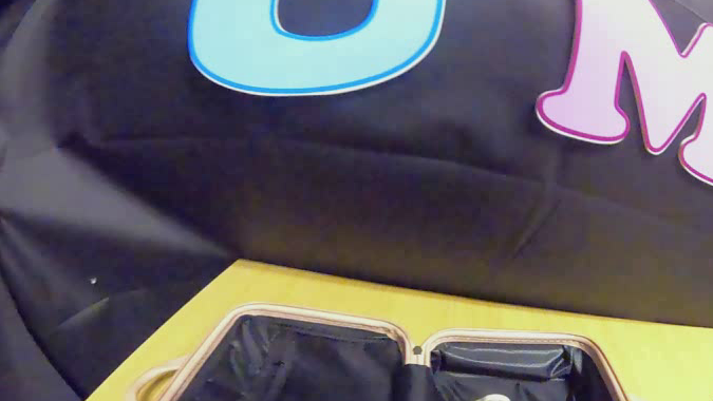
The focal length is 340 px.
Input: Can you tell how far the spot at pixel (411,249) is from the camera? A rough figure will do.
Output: 0.49 meters
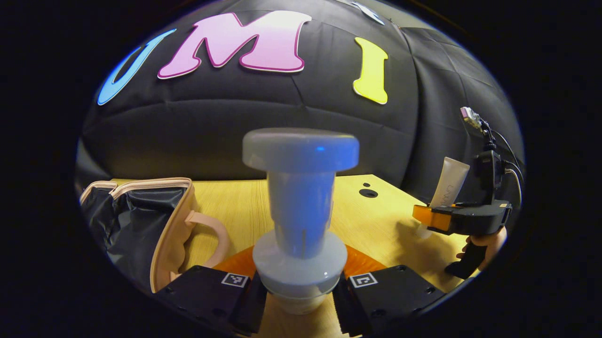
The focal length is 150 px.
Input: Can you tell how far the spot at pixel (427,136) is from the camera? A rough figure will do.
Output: 0.50 meters
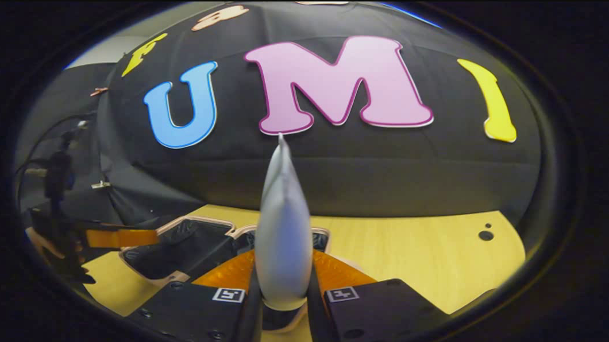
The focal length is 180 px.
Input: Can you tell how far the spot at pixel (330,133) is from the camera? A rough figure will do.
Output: 0.36 meters
